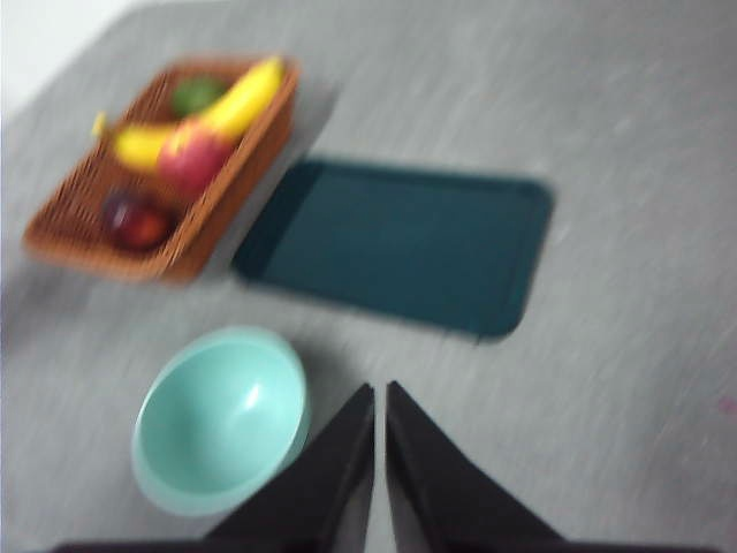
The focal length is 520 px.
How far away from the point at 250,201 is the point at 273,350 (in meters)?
0.223

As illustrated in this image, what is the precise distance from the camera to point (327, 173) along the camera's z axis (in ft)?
1.727

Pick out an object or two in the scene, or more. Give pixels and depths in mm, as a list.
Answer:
- dark tray (399, 243): 453 mm

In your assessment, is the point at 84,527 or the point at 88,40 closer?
the point at 84,527

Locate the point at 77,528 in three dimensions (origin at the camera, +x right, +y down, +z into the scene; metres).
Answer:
(-0.221, 0.187, 0.383)

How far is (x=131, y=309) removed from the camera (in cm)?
49.3

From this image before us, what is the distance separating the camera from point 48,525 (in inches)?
15.32

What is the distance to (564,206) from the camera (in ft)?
1.428

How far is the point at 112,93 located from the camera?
0.743m

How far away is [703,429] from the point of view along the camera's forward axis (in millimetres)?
317

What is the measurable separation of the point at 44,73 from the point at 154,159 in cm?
48.2

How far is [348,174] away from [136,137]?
216mm

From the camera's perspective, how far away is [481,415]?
35.6 cm

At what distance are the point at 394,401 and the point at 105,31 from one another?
995 millimetres

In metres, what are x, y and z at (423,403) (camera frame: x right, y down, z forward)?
(0.032, 0.092, 0.370)

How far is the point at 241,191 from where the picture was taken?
1.706 ft

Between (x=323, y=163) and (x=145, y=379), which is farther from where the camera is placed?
(x=323, y=163)
